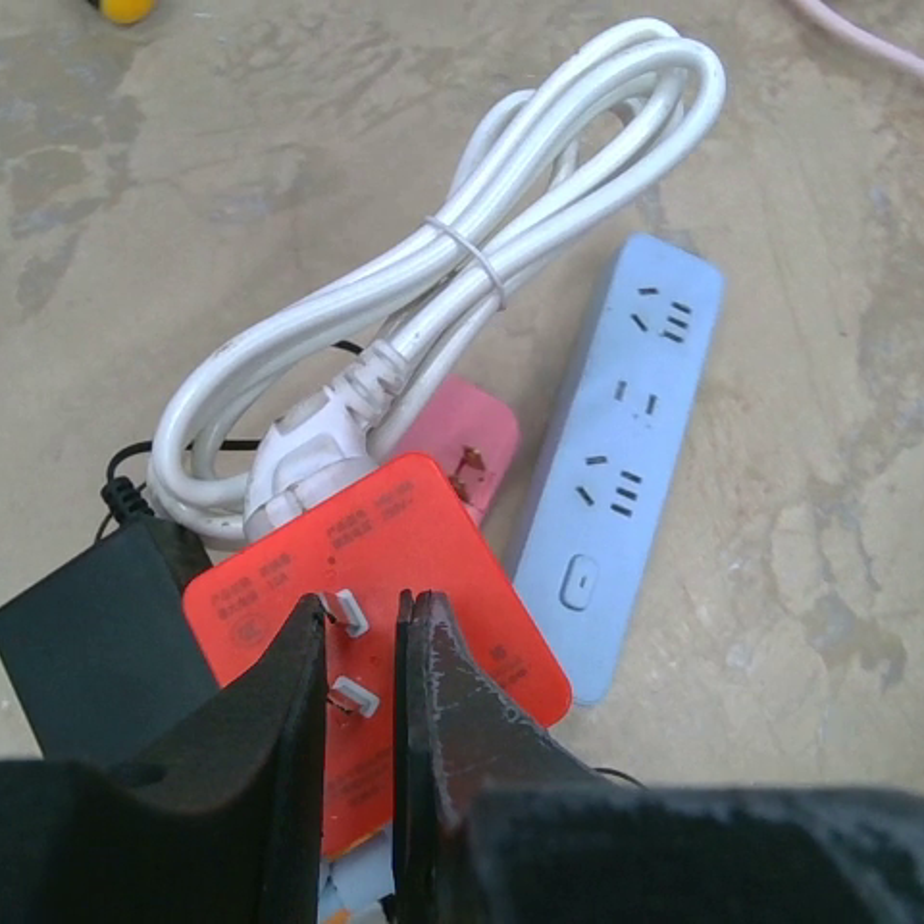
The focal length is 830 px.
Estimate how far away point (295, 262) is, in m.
0.311
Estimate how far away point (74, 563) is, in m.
0.168
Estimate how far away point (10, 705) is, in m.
0.261
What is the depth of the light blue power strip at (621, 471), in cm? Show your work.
True span ~ 4.6 cm
Edges: (544, 448), (666, 485)
Apparent span = sqrt((666 - 544)**2 + (485 - 448)**2) = 127 px
Depth = focal length * true span / apparent span = 830 * 4.6 / 127 = 30.1 cm
